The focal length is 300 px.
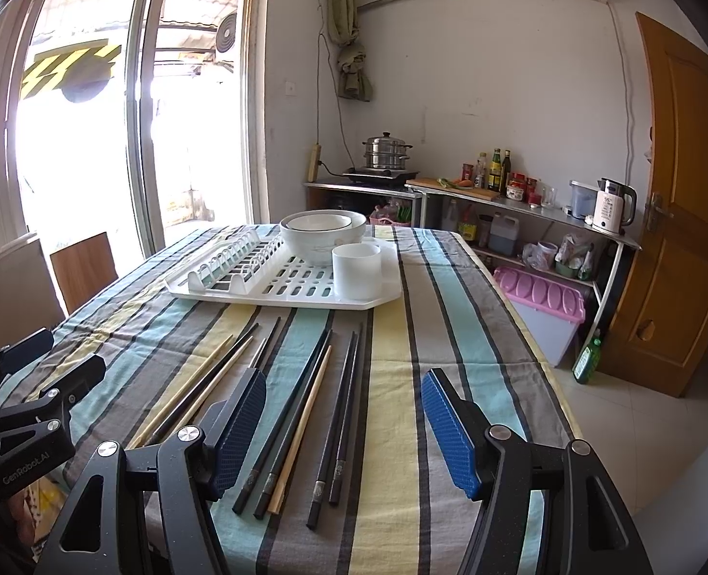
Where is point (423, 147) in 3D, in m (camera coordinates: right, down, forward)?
(0.447, -0.893, 1.709)

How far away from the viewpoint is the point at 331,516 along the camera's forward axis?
6.28 inches

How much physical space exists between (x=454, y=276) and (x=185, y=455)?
1.666 feet

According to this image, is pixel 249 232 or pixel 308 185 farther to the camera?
pixel 308 185

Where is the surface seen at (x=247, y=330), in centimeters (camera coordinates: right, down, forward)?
(-13.4, 5.4, 35.7)

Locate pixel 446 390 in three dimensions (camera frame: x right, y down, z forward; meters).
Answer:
(0.034, 0.037, 0.100)

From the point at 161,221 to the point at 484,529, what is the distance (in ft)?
4.856

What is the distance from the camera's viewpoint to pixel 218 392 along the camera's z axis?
0.259 meters

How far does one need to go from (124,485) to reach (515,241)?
1.741 metres

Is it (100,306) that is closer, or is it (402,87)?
(100,306)

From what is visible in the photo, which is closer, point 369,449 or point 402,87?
point 369,449

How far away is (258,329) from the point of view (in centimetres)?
35.7

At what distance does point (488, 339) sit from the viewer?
13.75 inches

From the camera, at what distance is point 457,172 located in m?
1.646

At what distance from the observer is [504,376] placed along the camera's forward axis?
0.287 meters

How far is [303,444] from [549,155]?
1789 millimetres

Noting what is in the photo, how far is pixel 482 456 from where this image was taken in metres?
0.068

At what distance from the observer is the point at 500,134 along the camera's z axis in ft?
4.629

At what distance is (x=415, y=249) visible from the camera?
631mm

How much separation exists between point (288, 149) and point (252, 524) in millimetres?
1708

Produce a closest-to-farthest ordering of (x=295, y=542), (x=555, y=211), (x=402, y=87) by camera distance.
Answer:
(x=295, y=542)
(x=555, y=211)
(x=402, y=87)

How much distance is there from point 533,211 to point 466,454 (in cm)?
138.0

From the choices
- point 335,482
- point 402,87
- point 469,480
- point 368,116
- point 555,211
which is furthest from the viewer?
point 368,116
